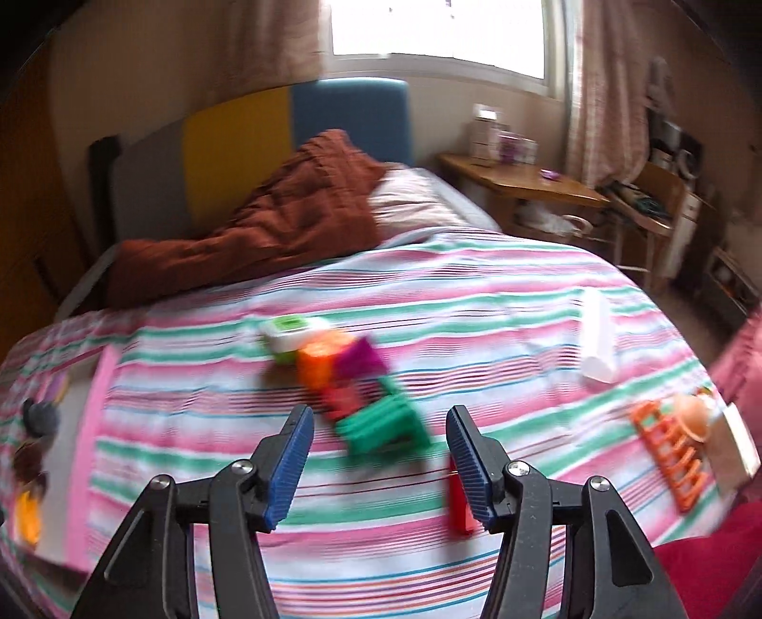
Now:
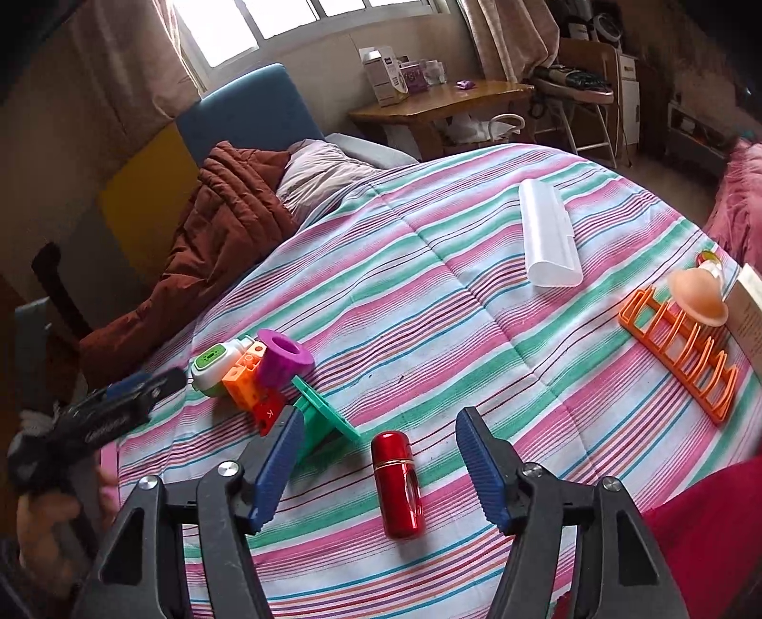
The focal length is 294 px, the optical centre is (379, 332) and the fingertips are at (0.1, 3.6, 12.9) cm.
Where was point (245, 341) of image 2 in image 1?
[327, 323]
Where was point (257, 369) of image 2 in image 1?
[342, 354]
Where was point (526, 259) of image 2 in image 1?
[581, 350]
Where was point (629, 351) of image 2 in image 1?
[634, 441]
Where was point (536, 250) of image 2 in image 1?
[591, 346]
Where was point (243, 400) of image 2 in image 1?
[312, 377]
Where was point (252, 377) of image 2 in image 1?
[334, 360]
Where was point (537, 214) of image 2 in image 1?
[597, 319]
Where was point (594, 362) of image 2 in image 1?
[609, 440]
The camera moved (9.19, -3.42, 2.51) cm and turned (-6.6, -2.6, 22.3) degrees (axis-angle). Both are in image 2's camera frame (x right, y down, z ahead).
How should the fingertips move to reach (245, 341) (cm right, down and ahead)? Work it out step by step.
In image 1: (327, 323)
Lens distortion: too large to triangulate
Estimated depth ≈ 28.4 cm
Right of the camera ≈ -14.0 cm
Down from the camera ≈ 0.9 cm
Offset = (right, down, depth) − fingertips = (-14.0, 0.9, 28.4) − (0.1, 3.6, 12.9) = (-14.1, -2.7, 15.5) cm
If I closed now, would that point be between the fingertips? no
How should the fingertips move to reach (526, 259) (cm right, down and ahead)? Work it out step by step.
In image 1: (581, 350)
Lens distortion: too large to triangulate
Estimated depth ≈ 23.3 cm
Right of the camera ≈ 13.1 cm
Down from the camera ≈ -6.6 cm
Offset = (right, down, depth) − fingertips = (13.1, -6.6, 23.3) − (0.1, 3.6, 12.9) = (13.0, -10.2, 10.4) cm
If I closed now, would that point be between the fingertips? no
